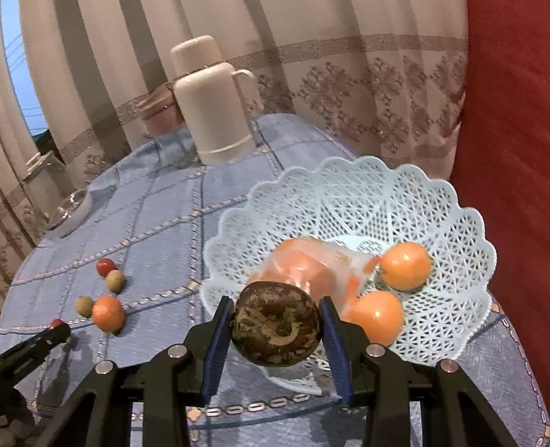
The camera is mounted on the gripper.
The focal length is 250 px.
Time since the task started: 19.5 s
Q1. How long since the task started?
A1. 19.5 seconds.

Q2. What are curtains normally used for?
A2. They are used to cover a window and block light.

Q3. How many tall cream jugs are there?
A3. Just one.

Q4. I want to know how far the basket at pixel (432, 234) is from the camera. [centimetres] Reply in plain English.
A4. It's about 18.8 centimetres away.

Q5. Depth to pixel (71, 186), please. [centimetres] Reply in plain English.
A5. The depth is 53.4 centimetres.

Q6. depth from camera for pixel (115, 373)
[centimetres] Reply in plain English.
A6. Pixel (115, 373) sits about 5.7 centimetres away.

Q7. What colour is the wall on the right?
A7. The wall on the right is dark red.

